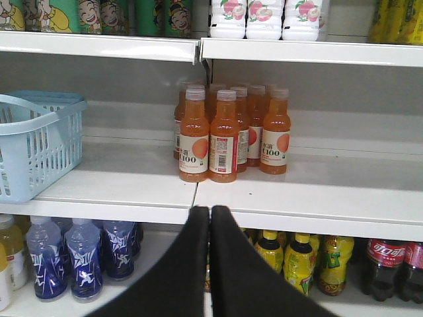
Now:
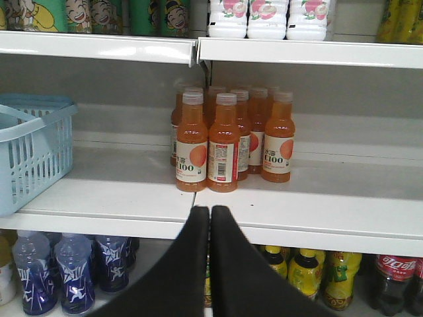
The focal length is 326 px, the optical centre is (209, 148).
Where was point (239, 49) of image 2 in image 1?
[239, 49]
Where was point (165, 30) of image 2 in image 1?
[169, 31]
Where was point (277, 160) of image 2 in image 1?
[274, 153]
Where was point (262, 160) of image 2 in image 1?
[260, 153]
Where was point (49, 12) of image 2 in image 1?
[64, 15]
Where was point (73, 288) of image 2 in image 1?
[83, 273]
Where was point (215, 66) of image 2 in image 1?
[216, 65]
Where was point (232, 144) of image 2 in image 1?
[232, 138]
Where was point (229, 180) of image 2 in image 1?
[229, 171]
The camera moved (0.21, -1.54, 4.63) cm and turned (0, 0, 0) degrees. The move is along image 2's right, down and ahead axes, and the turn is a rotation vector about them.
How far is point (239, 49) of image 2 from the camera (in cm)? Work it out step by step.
Match in image 1: (239, 49)
Lens distortion: small
Corrected for the turn = (239, 49) rotated by (0, 0, 0) degrees = (239, 49)
Parallax in x = 239 - 239 = 0 px, too small to triangulate
Depth by eye ~ 45.5 cm
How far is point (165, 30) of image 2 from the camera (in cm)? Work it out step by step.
Match in image 1: (169, 31)
Lens distortion: small
Corrected for the turn = (169, 31) rotated by (0, 0, 0) degrees = (169, 31)
Parallax in x = 169 - 165 = 4 px, too small to triangulate
Depth by eye ~ 73.2 cm
